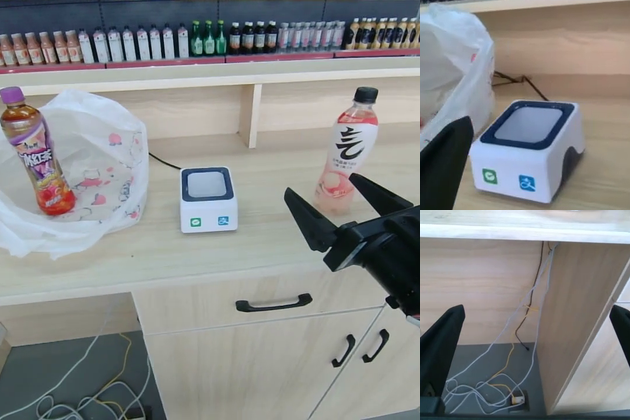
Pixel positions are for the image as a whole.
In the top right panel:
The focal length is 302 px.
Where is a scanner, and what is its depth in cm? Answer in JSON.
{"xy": [528, 146], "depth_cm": 30.3}
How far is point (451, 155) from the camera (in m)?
0.101
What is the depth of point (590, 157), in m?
0.380
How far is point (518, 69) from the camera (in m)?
0.723
